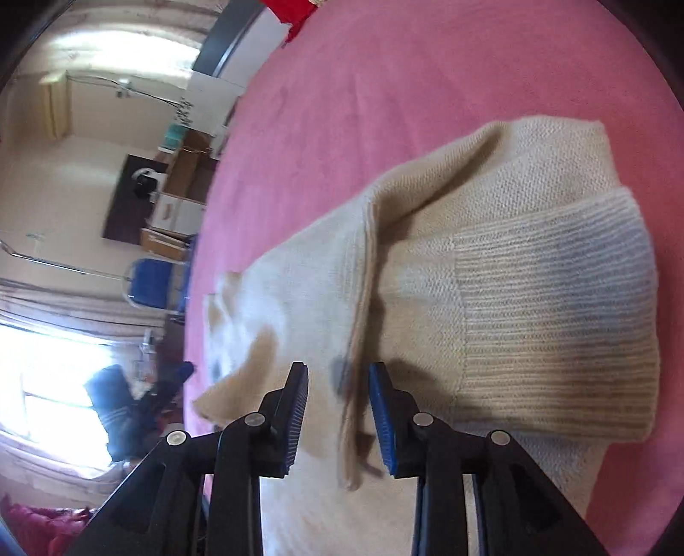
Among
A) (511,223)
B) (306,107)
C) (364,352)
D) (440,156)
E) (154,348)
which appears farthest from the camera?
(154,348)

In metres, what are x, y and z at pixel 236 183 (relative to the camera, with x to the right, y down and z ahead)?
(-0.218, -0.250, 0.500)

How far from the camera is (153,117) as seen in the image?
1285mm

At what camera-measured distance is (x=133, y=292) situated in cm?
117.9

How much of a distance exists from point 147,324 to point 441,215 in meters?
2.027

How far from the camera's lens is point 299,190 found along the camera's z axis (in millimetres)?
251

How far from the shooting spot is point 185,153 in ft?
5.030

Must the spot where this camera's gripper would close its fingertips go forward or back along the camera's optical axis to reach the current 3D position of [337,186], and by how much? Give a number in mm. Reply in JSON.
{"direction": "forward", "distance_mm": 72}

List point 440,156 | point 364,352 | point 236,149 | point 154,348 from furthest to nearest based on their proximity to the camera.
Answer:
point 154,348, point 236,149, point 364,352, point 440,156

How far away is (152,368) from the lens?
1315mm

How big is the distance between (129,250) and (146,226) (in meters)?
0.284

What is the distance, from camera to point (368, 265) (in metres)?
0.138

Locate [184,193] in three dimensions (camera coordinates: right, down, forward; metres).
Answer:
(-1.106, -0.763, 1.572)

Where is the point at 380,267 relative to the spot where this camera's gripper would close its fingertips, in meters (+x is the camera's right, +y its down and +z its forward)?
(0.022, -0.053, 0.009)

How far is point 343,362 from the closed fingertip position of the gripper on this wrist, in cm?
1.7

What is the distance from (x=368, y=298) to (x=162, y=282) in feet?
5.197

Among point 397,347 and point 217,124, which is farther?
point 217,124

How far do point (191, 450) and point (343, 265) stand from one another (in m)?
0.124

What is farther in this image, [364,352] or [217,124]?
[217,124]

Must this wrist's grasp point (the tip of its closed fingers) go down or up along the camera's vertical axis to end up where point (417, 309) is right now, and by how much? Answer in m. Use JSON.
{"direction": "up", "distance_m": 0.031}

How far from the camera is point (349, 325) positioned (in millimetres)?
147

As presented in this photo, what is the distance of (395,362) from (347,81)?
298 millimetres

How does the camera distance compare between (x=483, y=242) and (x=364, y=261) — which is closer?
(x=483, y=242)

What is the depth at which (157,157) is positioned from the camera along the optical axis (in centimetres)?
150.6

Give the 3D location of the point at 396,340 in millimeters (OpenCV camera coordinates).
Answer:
(30, 21, 129)

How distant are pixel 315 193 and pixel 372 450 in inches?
8.21

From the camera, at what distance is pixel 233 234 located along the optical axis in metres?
0.420
